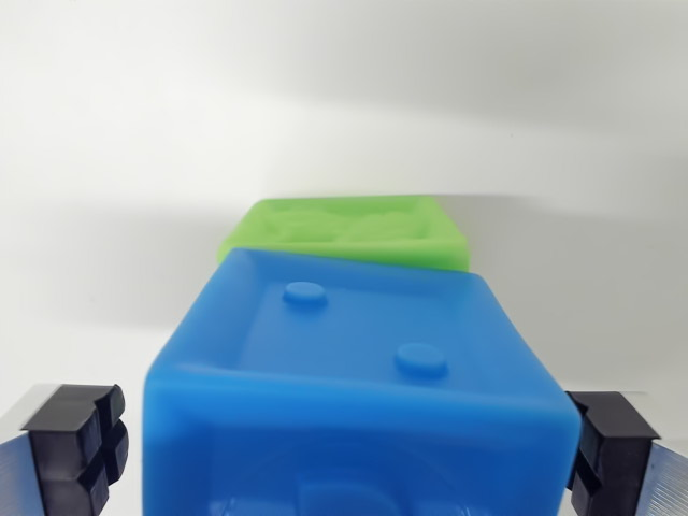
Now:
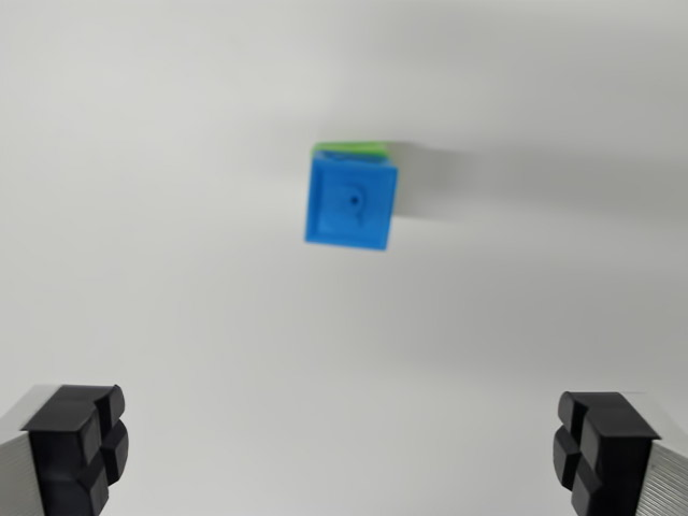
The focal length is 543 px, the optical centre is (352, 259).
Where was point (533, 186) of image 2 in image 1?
out of view
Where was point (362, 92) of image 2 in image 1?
[381, 66]
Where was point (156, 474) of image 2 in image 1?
out of view
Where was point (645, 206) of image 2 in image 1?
out of view
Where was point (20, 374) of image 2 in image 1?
out of view
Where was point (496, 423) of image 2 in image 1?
out of view
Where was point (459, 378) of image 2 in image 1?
out of view
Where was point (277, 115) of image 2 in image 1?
[150, 129]
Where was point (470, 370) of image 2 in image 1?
out of view
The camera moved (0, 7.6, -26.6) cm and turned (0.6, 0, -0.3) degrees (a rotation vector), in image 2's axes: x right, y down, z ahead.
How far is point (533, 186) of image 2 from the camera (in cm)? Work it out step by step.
Same point in image 1: out of view, so can't triangulate
Depth ≈ 43.8 cm
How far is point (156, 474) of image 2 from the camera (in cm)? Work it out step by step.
Same point in image 1: out of view, so can't triangulate
Depth ≈ 51.9 cm
